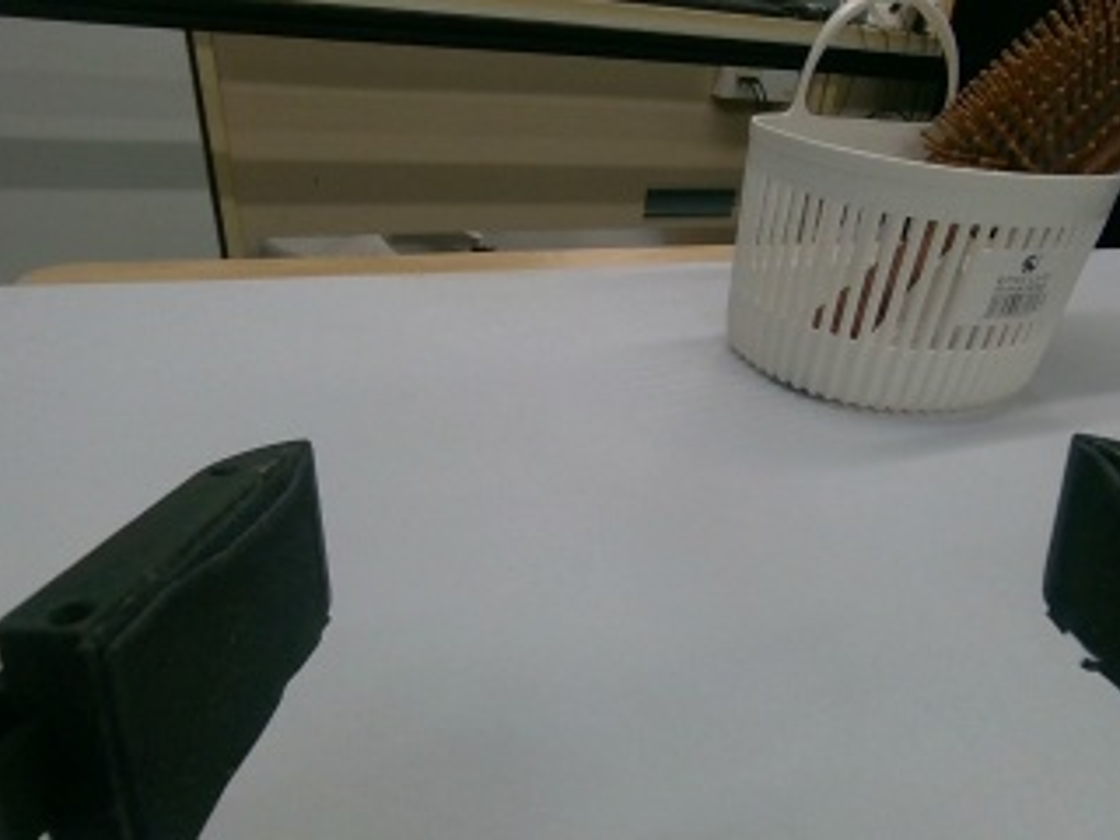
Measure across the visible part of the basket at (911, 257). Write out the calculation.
Physical size ~ 14.7 cm
Edges: (750, 146), (1047, 337)
Apparent size = sqrt((1047 - 750)**2 + (337 - 146)**2) = 353 px
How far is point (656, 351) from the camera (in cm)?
35.1
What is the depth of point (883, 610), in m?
0.213
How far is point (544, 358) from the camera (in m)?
0.335
